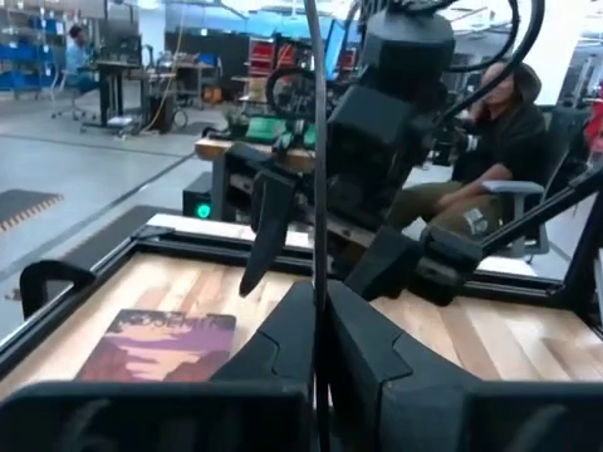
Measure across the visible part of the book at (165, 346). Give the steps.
Actual span ~ 15.4 cm
Edge pixels: (96, 346), (230, 346)
Span in the image = 230 - 96 = 134 px
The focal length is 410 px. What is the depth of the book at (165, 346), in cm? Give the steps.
Depth = focal length * actual span / span in the image = 410 * 15.4 / 134 = 47.1 cm
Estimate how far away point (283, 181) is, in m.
0.27
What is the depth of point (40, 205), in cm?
304.5
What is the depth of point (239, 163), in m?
0.29
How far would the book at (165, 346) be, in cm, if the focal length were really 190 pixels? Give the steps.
Depth = focal length * actual span / span in the image = 190 * 15.4 / 134 = 21.8 cm
